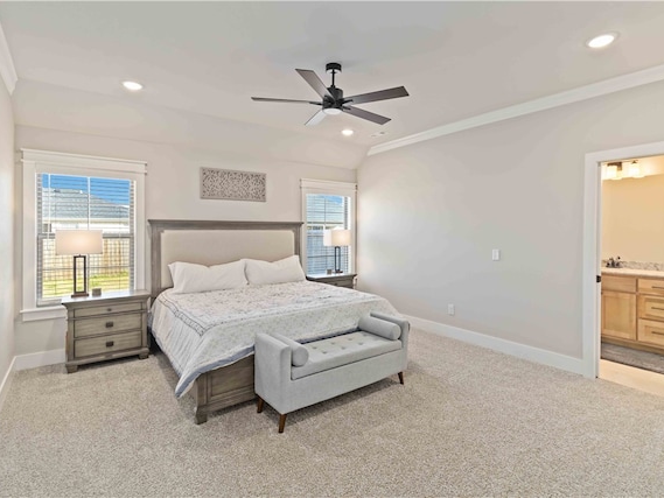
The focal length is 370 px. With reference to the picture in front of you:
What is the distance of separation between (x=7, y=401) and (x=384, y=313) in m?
3.32

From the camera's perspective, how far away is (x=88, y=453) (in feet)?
7.80

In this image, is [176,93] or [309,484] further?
[176,93]

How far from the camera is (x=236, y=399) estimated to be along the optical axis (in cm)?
290

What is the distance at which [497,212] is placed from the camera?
4.26 m

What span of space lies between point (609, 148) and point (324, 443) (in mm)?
3563

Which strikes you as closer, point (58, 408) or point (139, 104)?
point (58, 408)

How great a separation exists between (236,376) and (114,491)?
1032 mm

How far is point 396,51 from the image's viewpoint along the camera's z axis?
109 inches

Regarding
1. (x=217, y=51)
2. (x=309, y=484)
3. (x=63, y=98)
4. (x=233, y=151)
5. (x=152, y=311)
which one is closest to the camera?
(x=309, y=484)

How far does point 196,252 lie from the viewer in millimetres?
4808

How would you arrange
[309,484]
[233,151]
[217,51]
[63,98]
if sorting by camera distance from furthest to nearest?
[233,151] → [63,98] → [217,51] → [309,484]

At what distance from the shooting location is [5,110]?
127 inches

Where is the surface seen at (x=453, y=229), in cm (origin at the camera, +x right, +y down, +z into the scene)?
(160, -26, 476)

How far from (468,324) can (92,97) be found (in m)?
4.87

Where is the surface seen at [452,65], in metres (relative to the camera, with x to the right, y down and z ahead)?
(1.00, -1.52, 3.01)

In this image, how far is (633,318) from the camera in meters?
4.34

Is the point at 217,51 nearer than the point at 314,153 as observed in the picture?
Yes

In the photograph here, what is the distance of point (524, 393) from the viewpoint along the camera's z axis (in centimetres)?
314

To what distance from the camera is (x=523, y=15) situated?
2.29 m

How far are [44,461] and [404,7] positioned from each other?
140 inches

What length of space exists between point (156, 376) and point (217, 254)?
178 cm

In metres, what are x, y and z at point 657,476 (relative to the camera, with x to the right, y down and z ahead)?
(1.88, 1.32, 2.06)
